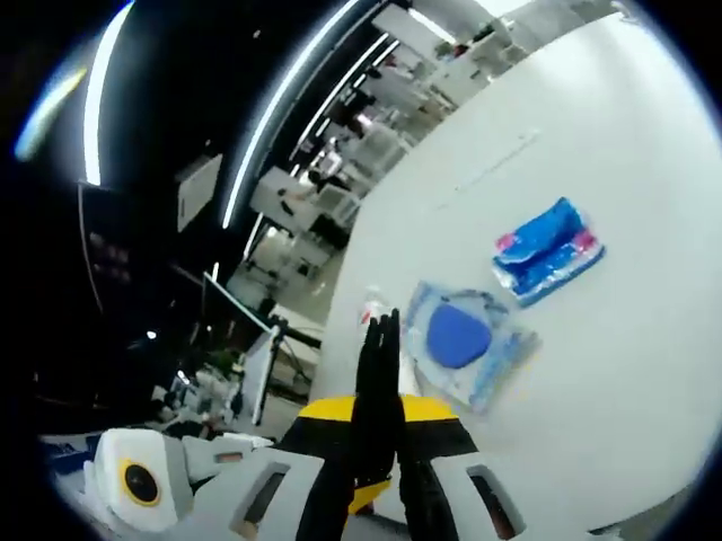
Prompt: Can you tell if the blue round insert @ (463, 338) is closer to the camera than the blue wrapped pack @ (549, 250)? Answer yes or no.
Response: no

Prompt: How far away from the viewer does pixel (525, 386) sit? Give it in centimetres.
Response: I'd estimate 18.6cm.

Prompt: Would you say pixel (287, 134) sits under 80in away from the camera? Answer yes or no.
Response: no

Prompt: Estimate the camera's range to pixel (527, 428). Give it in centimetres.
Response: Depth: 15.8cm.

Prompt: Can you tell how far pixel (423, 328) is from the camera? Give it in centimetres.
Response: 34.6cm from the camera.

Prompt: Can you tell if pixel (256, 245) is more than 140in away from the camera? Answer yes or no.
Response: yes

